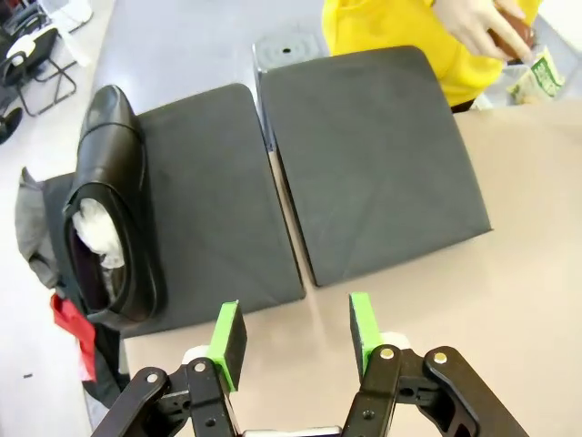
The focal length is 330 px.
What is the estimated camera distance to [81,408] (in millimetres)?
1160

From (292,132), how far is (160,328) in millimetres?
260

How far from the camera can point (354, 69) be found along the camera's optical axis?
36.0cm

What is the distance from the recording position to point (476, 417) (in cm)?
6.2

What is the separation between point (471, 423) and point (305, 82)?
365 mm

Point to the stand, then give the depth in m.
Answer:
(372, 155), 0.350 m

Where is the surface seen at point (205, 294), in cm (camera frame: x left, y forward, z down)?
(9.0, 33.5, 7.4)

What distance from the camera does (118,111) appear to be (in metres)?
0.32

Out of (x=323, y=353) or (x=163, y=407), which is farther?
(x=323, y=353)

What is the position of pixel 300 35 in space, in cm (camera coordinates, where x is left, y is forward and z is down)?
(-3.6, 121.0, -77.8)

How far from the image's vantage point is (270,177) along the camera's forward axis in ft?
1.13

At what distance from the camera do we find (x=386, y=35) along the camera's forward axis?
384 mm

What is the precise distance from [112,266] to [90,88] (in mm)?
2269

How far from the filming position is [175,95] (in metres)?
1.69

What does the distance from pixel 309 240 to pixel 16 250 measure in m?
2.07

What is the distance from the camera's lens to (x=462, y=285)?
377 millimetres

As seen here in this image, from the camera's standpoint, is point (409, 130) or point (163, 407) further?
point (409, 130)

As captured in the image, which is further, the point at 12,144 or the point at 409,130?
the point at 12,144
